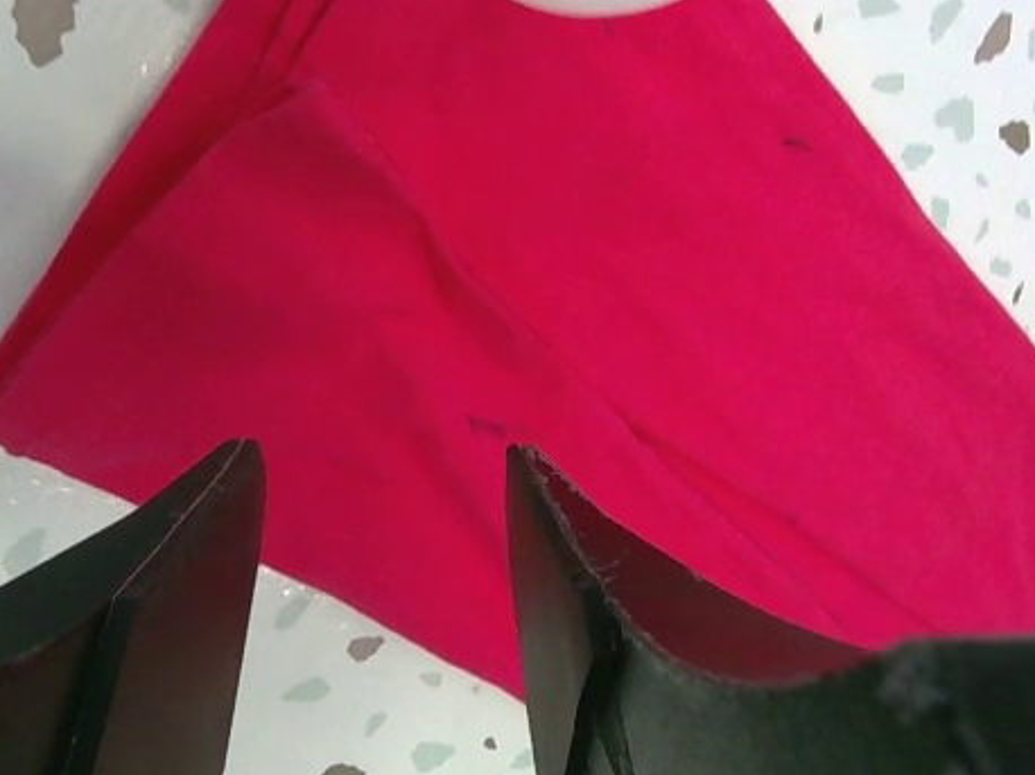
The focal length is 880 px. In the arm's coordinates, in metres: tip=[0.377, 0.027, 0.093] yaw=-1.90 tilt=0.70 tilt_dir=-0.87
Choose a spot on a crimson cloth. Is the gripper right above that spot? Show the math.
Crimson cloth: at (423, 222)
Where the gripper would land: (267, 340)
Gap right in the picture: about 0.040 m
Gap up in the picture: about 0.027 m
Picture right, in the arm's axes = (cos(yaw), sin(yaw)) = (cos(-1.90), sin(-1.90)) = (-0.323, -0.946)
Picture up, in the arm's axes = (-sin(yaw), cos(yaw)) = (0.946, -0.323)
Move = gap right * picture right + gap up * picture up = 0.040 * (-0.323, -0.946) + 0.027 * (0.946, -0.323) = (0.013, -0.047) m
Target = tip + move = (0.377, 0.027) + (0.013, -0.047) = (0.390, -0.020) m
Length of the move = sqrt(0.013^2 + (-0.047)^2) = 0.049 m
Lined up (within 0.02 m)? 0.049 >= 0.02, so no
